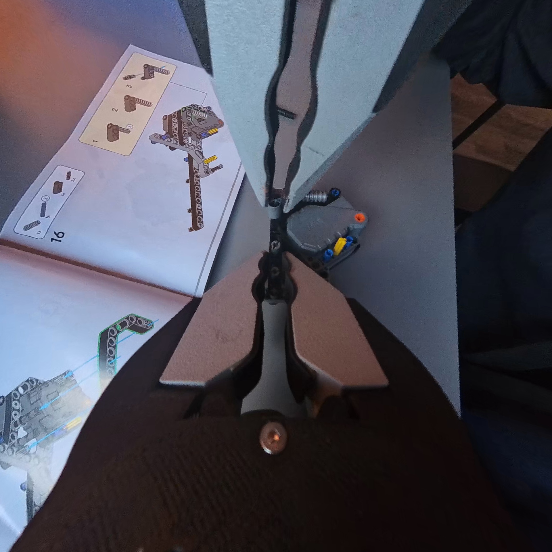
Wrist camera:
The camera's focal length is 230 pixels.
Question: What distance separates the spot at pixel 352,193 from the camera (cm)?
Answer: 19.8 cm.

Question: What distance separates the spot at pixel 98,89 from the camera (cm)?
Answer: 18.4 cm.

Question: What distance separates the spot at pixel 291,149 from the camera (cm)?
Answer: 20.0 cm.

